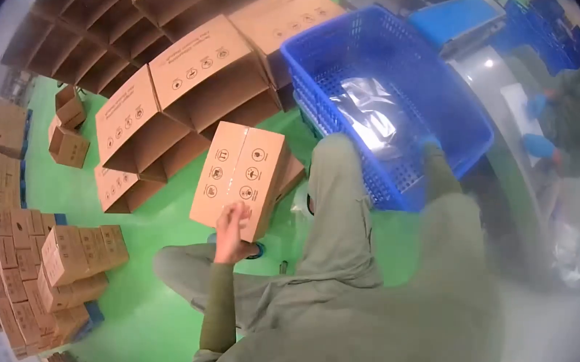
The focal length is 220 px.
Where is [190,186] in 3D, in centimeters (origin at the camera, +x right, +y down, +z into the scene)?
(-55.0, 2.8, 115.2)

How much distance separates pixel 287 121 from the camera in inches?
51.88

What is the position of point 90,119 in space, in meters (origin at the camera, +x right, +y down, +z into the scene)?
(-1.553, -0.512, 1.171)

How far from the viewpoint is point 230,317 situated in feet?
1.30

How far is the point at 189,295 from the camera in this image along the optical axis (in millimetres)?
521

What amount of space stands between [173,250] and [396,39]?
3.251 feet

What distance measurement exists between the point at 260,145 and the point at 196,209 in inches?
12.67

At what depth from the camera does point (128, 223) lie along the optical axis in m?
1.16

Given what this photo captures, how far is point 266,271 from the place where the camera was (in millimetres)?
932

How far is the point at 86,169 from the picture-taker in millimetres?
1388

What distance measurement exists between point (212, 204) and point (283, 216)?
417 mm

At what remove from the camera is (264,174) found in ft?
2.36

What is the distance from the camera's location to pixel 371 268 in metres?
0.52

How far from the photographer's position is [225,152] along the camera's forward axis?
2.410 ft

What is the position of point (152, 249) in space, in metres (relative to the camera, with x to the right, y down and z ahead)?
(-0.793, 0.382, 1.069)
